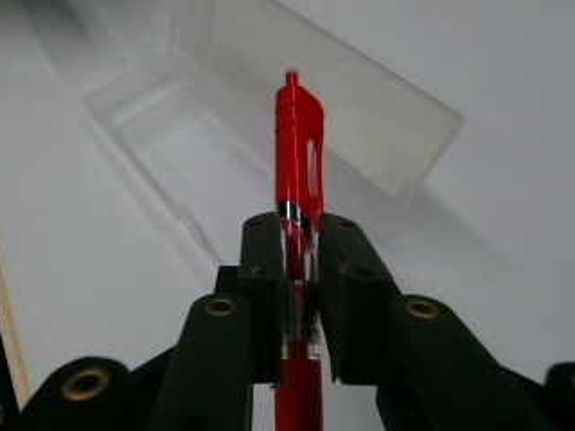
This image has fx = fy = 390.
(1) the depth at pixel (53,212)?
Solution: 238 millimeters
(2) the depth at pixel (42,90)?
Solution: 296 millimeters
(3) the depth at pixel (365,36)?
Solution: 320 millimeters
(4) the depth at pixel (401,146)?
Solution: 185 millimeters
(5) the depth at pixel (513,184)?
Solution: 246 millimeters
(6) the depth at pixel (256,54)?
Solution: 233 millimeters
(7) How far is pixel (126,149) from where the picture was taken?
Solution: 259 millimeters
